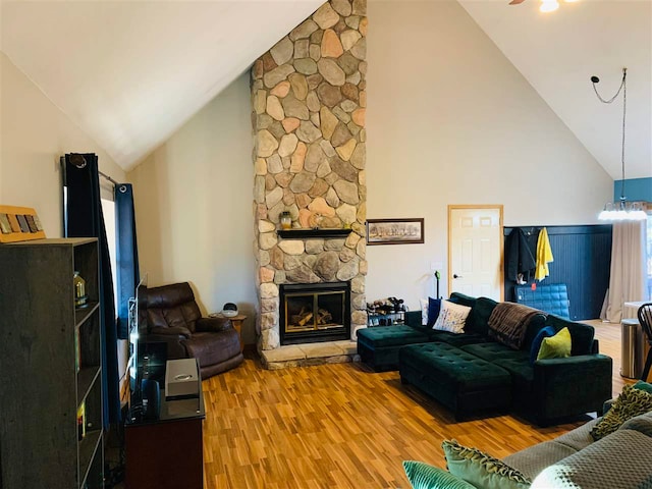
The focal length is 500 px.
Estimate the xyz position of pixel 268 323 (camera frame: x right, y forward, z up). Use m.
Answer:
(-0.71, 6.19, -0.97)

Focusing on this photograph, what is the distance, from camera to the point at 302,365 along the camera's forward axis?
5.99 m

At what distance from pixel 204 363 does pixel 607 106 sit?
254 inches

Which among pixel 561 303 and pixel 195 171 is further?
pixel 561 303

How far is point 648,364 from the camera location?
5102 millimetres

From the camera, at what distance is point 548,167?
8078 millimetres

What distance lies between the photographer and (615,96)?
686 centimetres

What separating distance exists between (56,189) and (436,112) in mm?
5953

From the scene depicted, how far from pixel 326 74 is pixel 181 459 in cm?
481

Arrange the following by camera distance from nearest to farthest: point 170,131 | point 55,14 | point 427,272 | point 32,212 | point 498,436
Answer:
point 55,14
point 32,212
point 498,436
point 170,131
point 427,272

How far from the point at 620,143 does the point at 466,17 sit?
302 centimetres

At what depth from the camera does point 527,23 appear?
22.4 ft

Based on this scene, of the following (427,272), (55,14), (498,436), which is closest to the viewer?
(55,14)

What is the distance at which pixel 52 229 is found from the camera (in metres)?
2.47

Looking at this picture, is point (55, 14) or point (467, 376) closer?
point (55, 14)

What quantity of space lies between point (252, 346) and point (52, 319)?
5385mm

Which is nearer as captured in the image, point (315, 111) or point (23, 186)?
point (23, 186)

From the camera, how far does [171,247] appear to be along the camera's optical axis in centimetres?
652

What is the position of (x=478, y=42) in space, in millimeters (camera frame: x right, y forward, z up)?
(2280, 7523, 3027)

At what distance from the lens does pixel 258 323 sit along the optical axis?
652 cm

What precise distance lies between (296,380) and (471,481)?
12.0ft

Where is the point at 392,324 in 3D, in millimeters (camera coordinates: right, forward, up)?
(932, 7023, -1117)

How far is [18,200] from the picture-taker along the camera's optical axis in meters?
1.95
